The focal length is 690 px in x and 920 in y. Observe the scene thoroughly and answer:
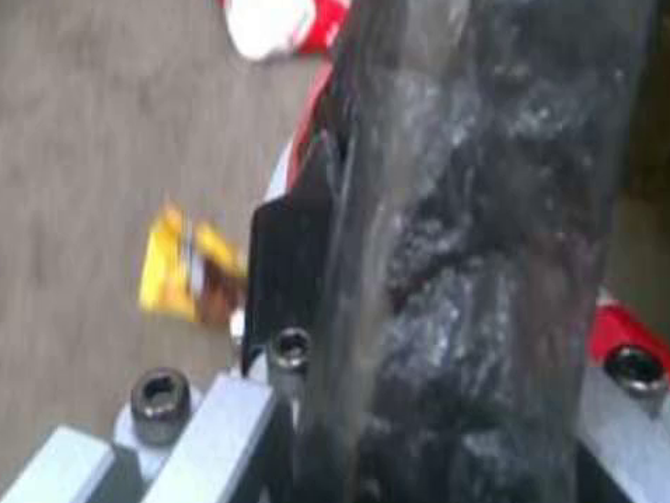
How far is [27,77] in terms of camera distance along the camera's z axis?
26.76 inches

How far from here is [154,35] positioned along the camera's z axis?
0.733 meters

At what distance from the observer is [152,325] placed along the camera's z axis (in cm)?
59.1

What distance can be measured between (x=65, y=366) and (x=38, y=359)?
0.023 m

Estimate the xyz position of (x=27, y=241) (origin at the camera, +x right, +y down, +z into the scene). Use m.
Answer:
(-0.278, -0.006, 0.605)

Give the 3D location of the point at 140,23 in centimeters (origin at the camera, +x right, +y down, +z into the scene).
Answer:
(-21.6, -19.0, 73.9)

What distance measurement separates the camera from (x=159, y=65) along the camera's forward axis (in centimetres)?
71.7

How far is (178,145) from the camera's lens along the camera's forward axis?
2.219ft

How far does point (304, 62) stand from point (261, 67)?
49 millimetres

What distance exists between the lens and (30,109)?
2.177 feet

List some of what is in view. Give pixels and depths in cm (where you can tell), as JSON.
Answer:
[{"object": "dark liner", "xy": [489, 72]}, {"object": "yellow snack wrapper", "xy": [187, 266], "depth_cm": 58.1}]

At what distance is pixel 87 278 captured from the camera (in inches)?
23.67

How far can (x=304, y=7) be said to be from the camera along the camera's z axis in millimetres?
729
